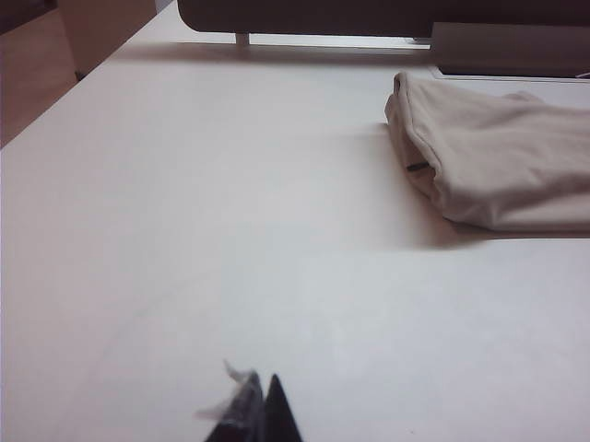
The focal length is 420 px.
Input: The spot at (490, 130) and the spot at (96, 342): which of them is farther from the lens?
Output: spot at (490, 130)
Input: How far do you reckon the spot at (425, 217) is from the spot at (123, 238), in mm? Number only.
Output: 240
Input: What's the distance to the spot at (524, 368) from the camera position, in mm? Number only.
Output: 236
